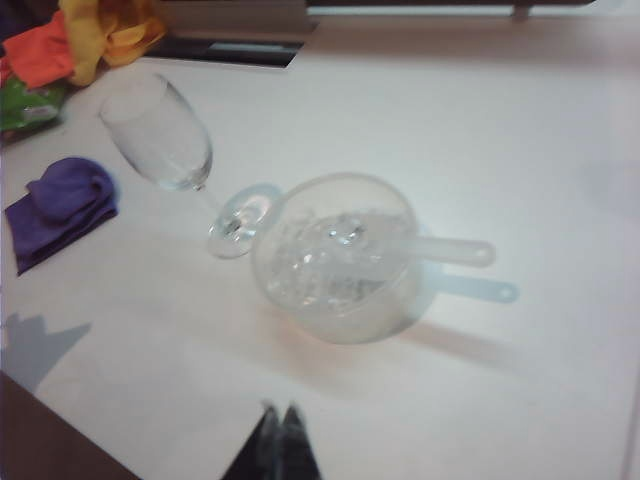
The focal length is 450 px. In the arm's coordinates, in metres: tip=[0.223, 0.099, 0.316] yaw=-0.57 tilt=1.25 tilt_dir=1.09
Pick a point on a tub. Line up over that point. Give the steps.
Tub: at (334, 260)
Where the gripper would land: below the picture
Offset right in the picture: about -0.050 m
Offset up in the picture: about 0.213 m
Picture right, in the arm's axes = (cos(yaw), sin(yaw)) = (cos(-0.57), sin(-0.57)) = (0.842, -0.540)
Picture up, in the arm's axes = (-sin(yaw), cos(yaw)) = (0.540, 0.842)
Move = offset right * picture right + offset up * picture up = -0.050 * (0.842, -0.540) + 0.213 * (0.540, 0.842) = (0.073, 0.206) m
Target = tip + move = (0.223, 0.099) + (0.073, 0.206) = (0.296, 0.305) m
Length of the move = sqrt(0.073^2 + 0.206^2) = 0.219 m
Lined up before moving (within 0.02 m)? 0.219 >= 0.02, so no
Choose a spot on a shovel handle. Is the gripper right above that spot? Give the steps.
Shovel handle: at (456, 251)
Where the gripper would land: below the picture
Offset right in the picture: about 0.056 m
Offset up in the picture: about 0.225 m
Picture right, in the arm's axes = (cos(yaw), sin(yaw)) = (cos(-0.57), sin(-0.57)) = (0.842, -0.540)
Picture up, in the arm's axes = (-sin(yaw), cos(yaw)) = (0.540, 0.842)
Move = offset right * picture right + offset up * picture up = 0.056 * (0.842, -0.540) + 0.225 * (0.540, 0.842) = (0.169, 0.159) m
Target = tip + move = (0.223, 0.099) + (0.169, 0.159) = (0.392, 0.258) m
Length of the move = sqrt(0.169^2 + 0.159^2) = 0.232 m
Lined up (within 0.02 m)? 0.232 >= 0.02, so no
